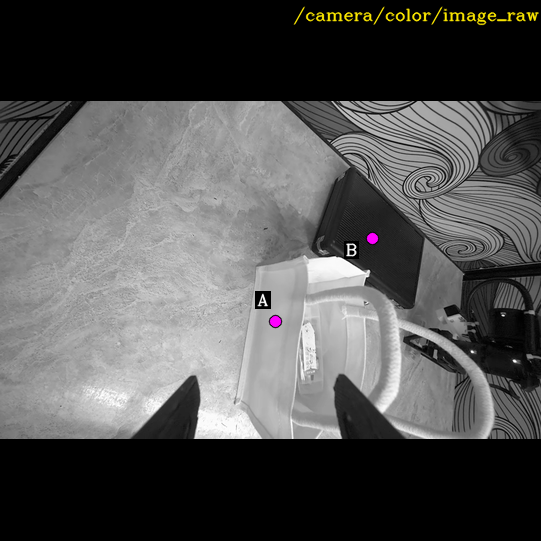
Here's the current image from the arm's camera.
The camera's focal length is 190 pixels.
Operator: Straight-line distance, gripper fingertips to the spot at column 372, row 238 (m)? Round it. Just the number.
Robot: 0.45
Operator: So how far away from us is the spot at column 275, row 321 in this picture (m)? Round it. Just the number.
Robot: 0.28
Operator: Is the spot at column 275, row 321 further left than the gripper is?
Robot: no
